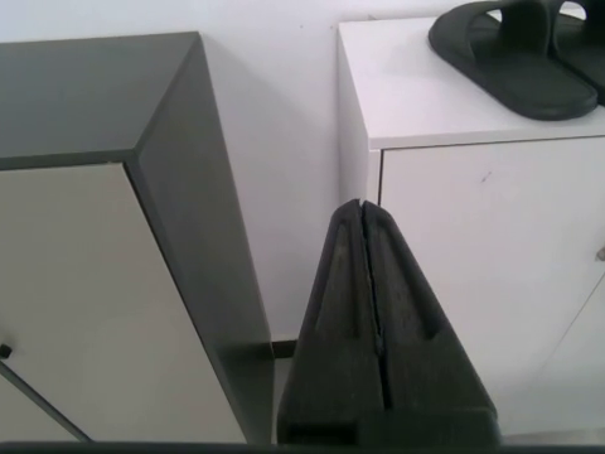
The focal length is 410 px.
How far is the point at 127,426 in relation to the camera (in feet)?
1.911

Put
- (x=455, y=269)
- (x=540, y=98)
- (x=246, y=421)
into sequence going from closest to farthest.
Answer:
1. (x=540, y=98)
2. (x=455, y=269)
3. (x=246, y=421)

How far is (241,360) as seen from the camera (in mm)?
582

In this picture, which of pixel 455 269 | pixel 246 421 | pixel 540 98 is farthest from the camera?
pixel 246 421

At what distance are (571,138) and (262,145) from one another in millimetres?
390

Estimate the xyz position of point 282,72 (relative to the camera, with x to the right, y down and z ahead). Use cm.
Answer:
(-2.3, -18.7, 50.4)

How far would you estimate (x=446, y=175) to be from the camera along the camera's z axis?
0.294m

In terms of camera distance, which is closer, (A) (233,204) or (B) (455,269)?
(B) (455,269)

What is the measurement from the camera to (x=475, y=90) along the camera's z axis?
11.75 inches

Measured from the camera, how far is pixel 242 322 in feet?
2.003

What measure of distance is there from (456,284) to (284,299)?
47.7 cm

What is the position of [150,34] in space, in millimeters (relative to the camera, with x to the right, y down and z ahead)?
(-167, -212, 465)

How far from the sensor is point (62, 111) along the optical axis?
0.331 metres

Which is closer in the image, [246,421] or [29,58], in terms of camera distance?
[29,58]

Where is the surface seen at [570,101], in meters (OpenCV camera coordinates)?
(0.172, -0.081, 0.252)

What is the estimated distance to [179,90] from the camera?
1.258 ft

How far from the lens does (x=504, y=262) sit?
363 millimetres

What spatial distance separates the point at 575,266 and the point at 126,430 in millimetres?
606

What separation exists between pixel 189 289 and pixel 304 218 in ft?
1.015

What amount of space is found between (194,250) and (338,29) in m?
0.291

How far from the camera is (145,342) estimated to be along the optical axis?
0.440 m

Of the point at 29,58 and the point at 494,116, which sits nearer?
the point at 494,116

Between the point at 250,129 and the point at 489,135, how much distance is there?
13.90 inches
